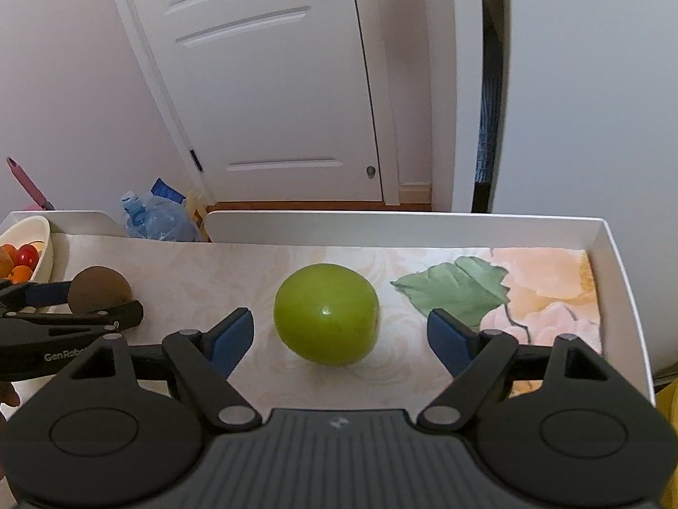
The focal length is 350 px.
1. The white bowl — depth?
Estimated at 29.1 cm.
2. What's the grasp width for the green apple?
5.0 cm
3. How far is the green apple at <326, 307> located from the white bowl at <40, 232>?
Estimated: 36.5 cm.
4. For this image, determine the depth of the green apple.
It's about 15.3 cm away.
